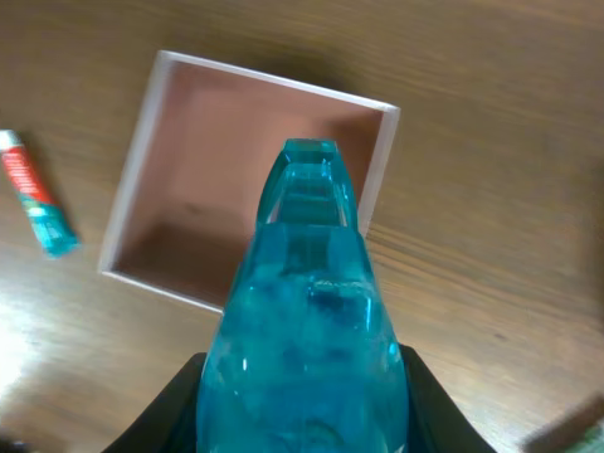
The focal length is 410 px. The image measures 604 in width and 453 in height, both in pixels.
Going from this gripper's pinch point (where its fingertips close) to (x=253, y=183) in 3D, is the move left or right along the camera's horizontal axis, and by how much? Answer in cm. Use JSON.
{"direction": "left", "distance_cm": 4.4}

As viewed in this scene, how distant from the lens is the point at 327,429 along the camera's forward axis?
0.08m

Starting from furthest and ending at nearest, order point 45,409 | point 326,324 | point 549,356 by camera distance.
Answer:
1. point 45,409
2. point 549,356
3. point 326,324

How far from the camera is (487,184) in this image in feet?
1.32

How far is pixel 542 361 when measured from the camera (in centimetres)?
39.3

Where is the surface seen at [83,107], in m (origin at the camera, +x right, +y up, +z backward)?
(-0.236, 0.129, -0.427)

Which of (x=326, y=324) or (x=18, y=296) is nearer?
(x=326, y=324)

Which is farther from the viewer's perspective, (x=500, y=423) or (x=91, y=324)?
(x=91, y=324)

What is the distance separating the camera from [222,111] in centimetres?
41.6

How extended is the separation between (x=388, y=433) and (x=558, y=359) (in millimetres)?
394

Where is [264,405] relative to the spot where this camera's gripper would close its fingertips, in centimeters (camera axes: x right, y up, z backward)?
(-0.2, -0.1, 1.5)

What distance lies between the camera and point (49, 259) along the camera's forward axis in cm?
42.4

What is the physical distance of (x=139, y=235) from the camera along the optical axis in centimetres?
37.0

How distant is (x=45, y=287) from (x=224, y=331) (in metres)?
0.43

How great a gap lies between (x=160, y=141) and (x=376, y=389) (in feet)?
1.08

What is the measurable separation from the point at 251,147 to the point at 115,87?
6.48 inches

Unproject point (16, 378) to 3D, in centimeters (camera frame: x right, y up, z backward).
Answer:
(-30.8, -16.4, -42.2)

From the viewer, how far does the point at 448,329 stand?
399mm

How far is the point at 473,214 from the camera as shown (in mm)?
401

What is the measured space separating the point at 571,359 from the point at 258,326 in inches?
16.34

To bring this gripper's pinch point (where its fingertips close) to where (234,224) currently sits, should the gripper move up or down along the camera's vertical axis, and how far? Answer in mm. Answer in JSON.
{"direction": "up", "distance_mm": 36}

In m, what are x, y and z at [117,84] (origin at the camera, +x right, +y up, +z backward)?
(-0.198, 0.152, -0.426)

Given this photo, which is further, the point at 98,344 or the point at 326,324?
the point at 98,344

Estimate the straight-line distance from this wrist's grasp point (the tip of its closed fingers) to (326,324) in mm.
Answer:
20

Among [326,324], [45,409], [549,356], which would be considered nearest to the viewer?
[326,324]

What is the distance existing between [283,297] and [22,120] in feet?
1.57

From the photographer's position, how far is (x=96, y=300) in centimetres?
41.9
